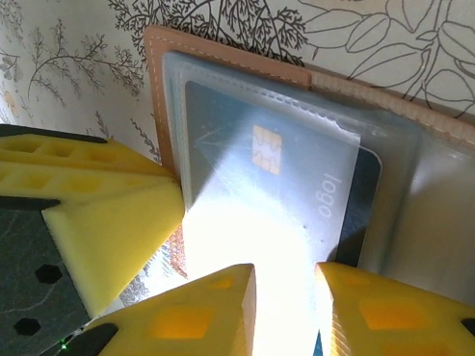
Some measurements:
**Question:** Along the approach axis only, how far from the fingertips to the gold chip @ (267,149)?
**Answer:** Close to 1.3 centimeters.

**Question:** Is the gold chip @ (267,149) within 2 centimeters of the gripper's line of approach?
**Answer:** Nope.

